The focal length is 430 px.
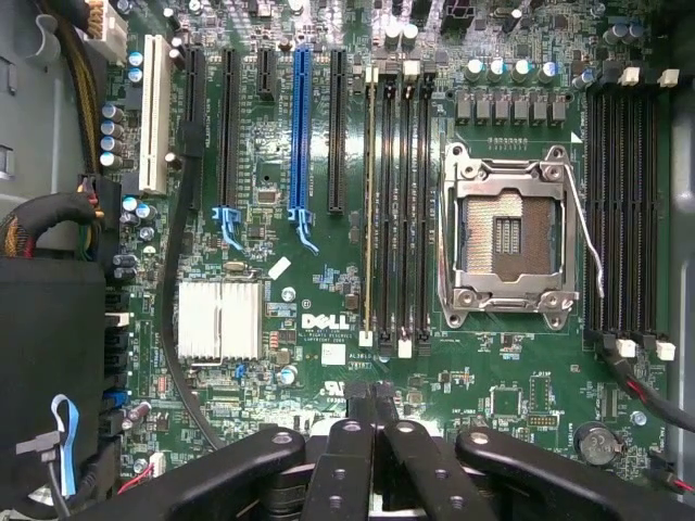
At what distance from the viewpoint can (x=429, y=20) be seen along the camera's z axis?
0.792 feet

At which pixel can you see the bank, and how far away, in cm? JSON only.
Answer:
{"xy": [396, 205], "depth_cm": 23.8}

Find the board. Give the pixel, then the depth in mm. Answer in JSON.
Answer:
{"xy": [327, 358], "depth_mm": 238}

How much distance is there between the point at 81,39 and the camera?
0.221 m

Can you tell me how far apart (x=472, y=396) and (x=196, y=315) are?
159mm

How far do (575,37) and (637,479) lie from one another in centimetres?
25.0

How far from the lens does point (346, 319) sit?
23.9 cm

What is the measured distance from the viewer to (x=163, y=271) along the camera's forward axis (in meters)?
0.235

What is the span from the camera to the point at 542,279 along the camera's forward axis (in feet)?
0.757

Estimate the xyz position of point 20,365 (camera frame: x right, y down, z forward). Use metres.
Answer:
(-0.126, 0.038, 0.163)

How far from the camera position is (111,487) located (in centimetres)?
23.6

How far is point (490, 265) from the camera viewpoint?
234mm

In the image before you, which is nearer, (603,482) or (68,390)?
(603,482)

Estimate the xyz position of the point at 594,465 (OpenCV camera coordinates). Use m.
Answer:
(0.137, 0.110, 0.233)

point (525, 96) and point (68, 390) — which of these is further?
point (525, 96)

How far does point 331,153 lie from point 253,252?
7.0 cm

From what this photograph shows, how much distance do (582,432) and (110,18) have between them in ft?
1.113

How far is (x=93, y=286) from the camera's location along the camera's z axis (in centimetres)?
21.0

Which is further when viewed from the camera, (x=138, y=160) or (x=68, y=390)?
(x=138, y=160)
